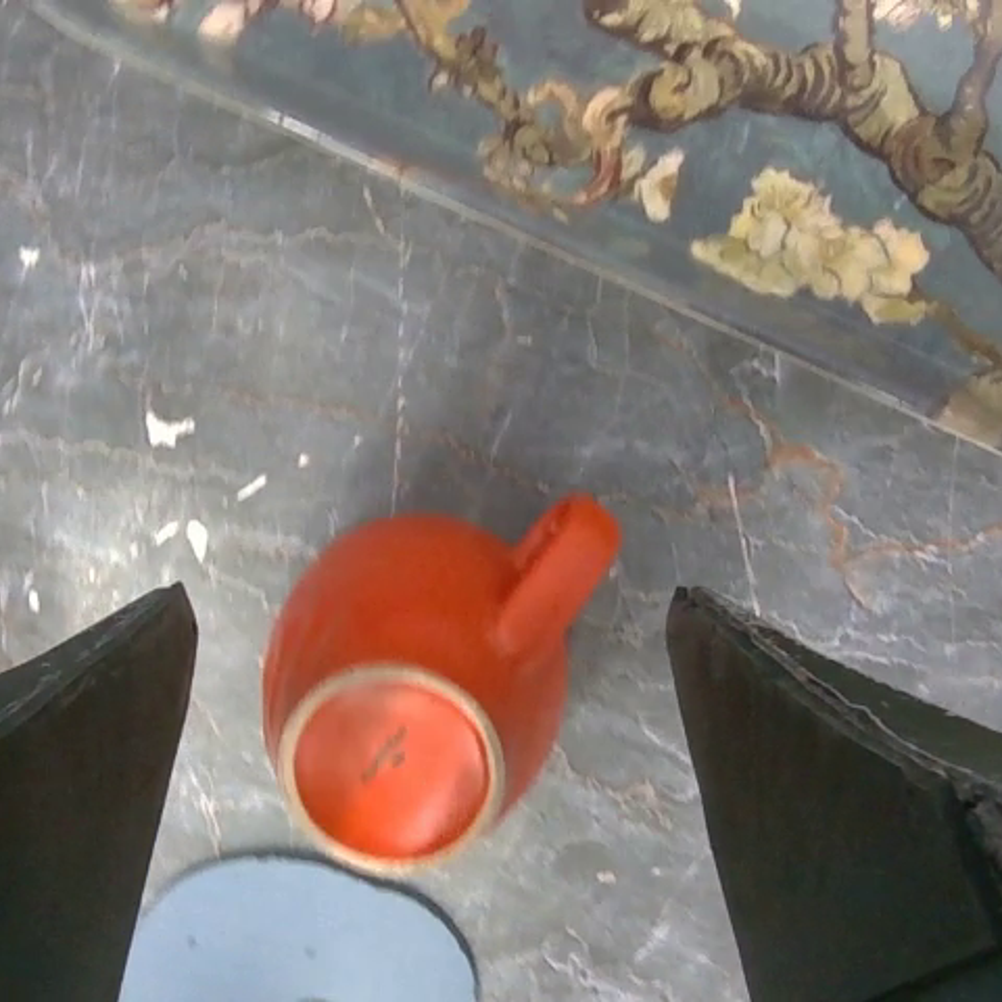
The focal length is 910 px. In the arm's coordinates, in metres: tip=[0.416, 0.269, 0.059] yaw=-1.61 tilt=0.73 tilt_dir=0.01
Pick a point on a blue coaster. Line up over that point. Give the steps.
Blue coaster: at (268, 927)
Where the gripper would land: (432, 587)
Error right in the picture ≈ -0.043 m
Error up in the picture ≈ -0.096 m
Picture right, in the arm's axes = (cos(yaw), sin(yaw)) = (cos(-1.61), sin(-1.61)) = (-0.039, -0.999)
Picture up, in the arm's axes = (-sin(yaw), cos(yaw)) = (0.999, -0.039)
Move = error right · picture right + error up · picture up = -0.043 · (-0.039, -0.999) + (-0.096) · (0.999, -0.039) = (-0.094, 0.047) m
Target = tip + move = (0.416, 0.269) + (-0.094, 0.047) = (0.322, 0.316) m
Length of the move = √((-0.094)² + 0.047²) = 0.105 m
Lined up before the move (within 0.02 m)? 0.105 ≥ 0.02, so no
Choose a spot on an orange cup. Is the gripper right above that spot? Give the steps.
Orange cup: at (414, 658)
Where the gripper would land: (432, 587)
Error right in the picture ≈ -0.003 m
Error up in the picture ≈ -0.009 m
Picture right, in the arm's axes = (cos(yaw), sin(yaw)) = (cos(-1.61), sin(-1.61)) = (-0.039, -0.999)
Picture up, in the arm's axes = (-sin(yaw), cos(yaw)) = (0.999, -0.039)
Move = error right · picture right + error up · picture up = -0.003 · (-0.039, -0.999) + (-0.009) · (0.999, -0.039) = (-0.009, 0.003) m
Target = tip + move = (0.416, 0.269) + (-0.009, 0.003) = (0.407, 0.272) m
Length of the move = √((-0.009)² + 0.003²) = 0.009 m
Lined up (within 0.02 m)? 0.009 < 0.02, so yes
